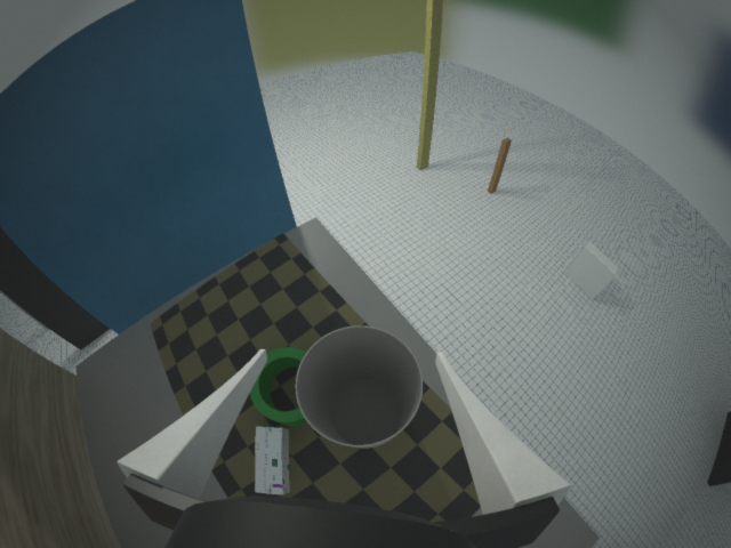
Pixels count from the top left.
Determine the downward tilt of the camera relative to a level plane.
about 55°
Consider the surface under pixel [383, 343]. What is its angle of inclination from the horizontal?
about 90°
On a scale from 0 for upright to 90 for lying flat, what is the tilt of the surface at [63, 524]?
about 0°
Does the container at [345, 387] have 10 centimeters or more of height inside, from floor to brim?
yes
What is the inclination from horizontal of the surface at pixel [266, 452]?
about 0°
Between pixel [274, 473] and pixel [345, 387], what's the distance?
about 16 centimeters
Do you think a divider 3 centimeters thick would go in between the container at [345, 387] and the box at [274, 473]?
yes
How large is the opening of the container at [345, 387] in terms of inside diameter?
about 10 centimeters
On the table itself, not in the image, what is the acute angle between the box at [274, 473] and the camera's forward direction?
about 1°
